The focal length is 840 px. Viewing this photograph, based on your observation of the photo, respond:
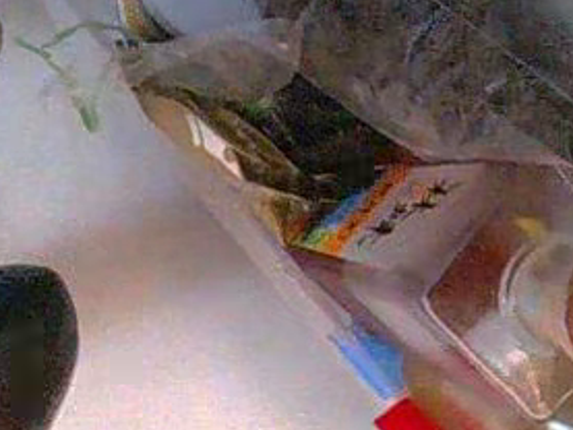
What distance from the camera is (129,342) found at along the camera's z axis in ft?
1.778

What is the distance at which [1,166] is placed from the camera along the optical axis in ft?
1.769

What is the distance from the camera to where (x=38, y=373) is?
0.293 ft

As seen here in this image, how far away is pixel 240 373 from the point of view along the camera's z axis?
1.810 feet

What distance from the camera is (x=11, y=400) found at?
0.081 metres

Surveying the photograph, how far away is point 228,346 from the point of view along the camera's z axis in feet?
1.809

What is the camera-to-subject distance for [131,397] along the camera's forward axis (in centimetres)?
53.9
